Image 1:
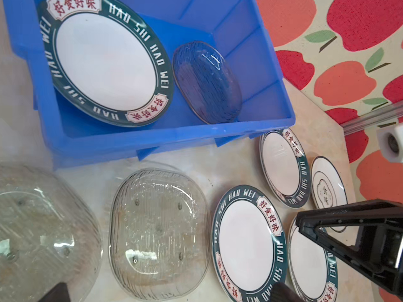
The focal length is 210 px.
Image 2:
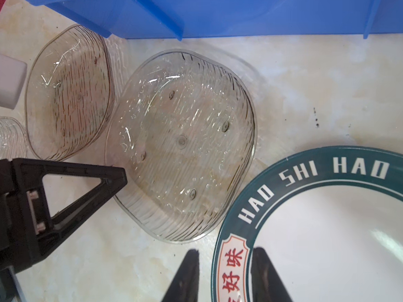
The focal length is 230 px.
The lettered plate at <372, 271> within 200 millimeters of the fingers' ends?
yes
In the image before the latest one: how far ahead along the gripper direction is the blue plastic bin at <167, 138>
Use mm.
129
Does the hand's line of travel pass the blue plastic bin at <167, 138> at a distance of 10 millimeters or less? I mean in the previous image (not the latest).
no
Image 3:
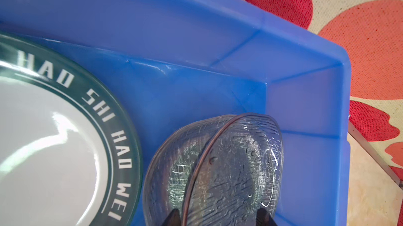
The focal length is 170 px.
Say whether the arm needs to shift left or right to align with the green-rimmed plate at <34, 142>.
left
